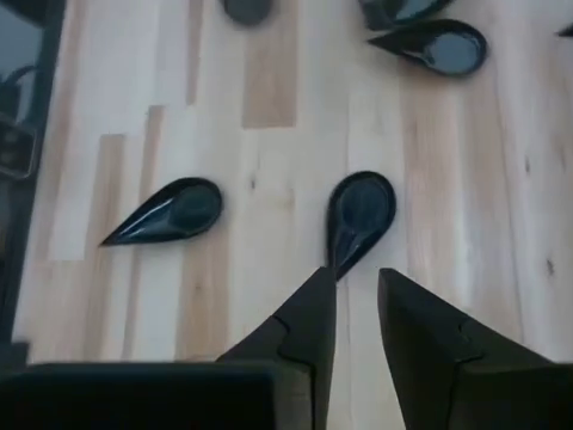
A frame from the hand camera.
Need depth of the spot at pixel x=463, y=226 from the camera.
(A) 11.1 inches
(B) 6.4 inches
A

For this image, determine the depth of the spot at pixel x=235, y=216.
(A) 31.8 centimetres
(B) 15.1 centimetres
A

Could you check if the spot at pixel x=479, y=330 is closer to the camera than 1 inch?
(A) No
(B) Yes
A

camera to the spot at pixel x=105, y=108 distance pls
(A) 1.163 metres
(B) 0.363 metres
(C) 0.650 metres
B

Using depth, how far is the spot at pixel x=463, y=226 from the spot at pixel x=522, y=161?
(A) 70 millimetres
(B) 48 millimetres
A

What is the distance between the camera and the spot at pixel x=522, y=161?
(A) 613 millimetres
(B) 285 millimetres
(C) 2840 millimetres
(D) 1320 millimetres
B

